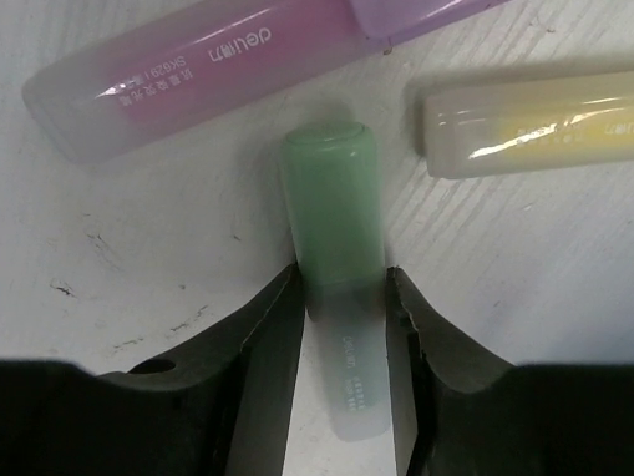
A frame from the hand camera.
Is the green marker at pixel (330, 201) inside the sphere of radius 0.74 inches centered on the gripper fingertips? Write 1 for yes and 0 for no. 0
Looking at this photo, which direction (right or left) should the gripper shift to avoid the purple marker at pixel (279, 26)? Right
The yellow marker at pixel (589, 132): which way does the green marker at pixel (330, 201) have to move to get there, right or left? Right
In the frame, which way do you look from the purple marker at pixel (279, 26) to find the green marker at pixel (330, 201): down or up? Down
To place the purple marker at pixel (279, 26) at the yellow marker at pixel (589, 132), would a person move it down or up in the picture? Down
